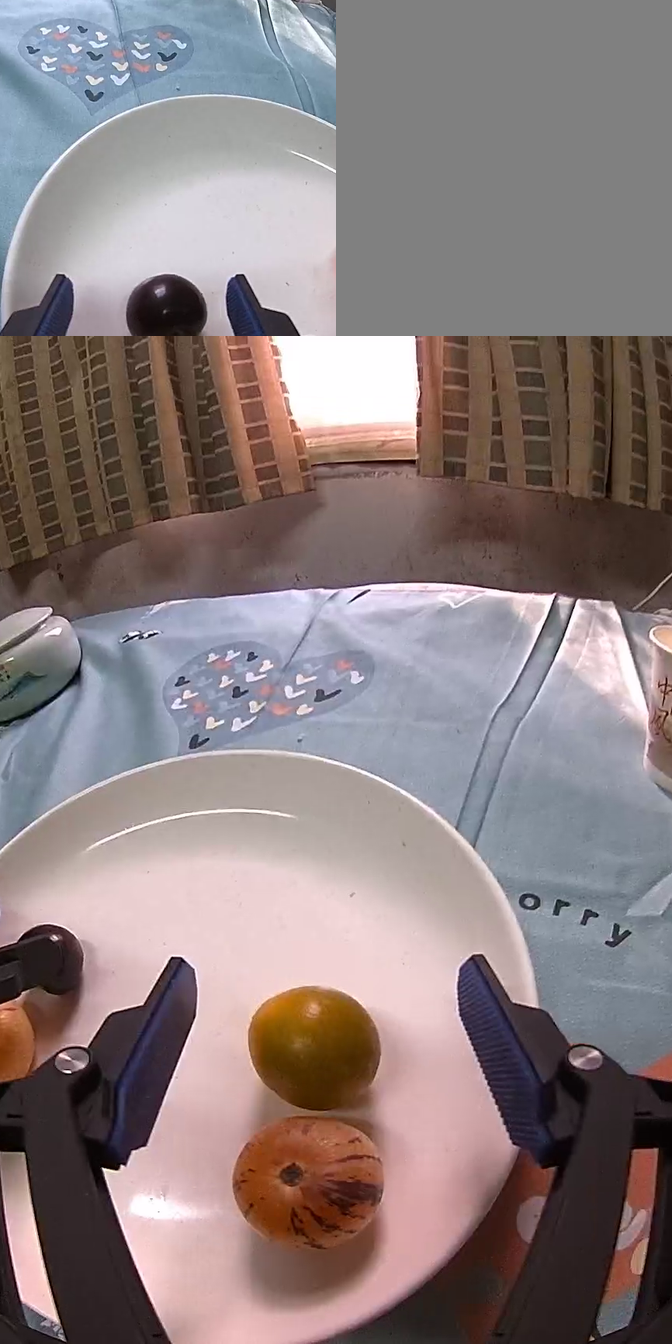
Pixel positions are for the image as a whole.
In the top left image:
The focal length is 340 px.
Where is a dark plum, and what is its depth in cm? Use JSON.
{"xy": [166, 310], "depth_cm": 12.4}
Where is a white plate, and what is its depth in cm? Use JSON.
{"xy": [203, 186], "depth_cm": 19.9}
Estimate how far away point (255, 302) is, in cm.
9.9
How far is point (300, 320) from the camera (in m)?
0.15
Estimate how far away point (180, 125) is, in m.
0.20
